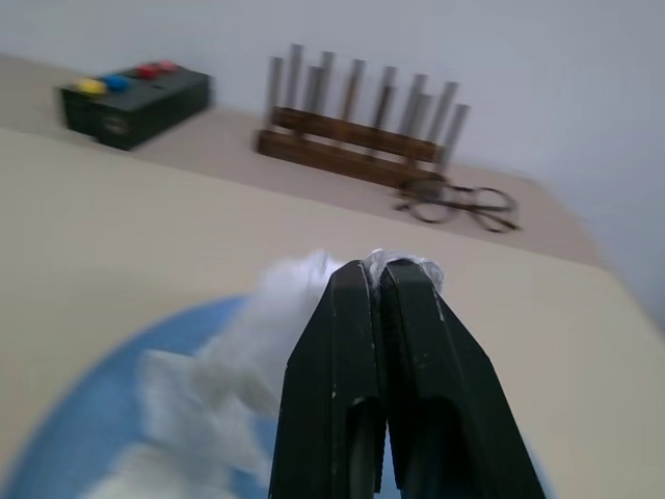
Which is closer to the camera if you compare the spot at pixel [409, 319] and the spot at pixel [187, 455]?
The spot at pixel [409, 319]
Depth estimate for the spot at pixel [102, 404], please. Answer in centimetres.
About 15.5 cm
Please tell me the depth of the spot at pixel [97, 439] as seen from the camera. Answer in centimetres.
About 14.7 cm
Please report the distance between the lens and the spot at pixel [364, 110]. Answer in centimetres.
About 52.7 cm
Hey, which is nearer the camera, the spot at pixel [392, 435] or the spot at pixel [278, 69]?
The spot at pixel [392, 435]
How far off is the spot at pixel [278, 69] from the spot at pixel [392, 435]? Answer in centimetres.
About 51.1 cm
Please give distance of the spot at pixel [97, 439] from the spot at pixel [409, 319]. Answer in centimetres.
About 13.8 cm
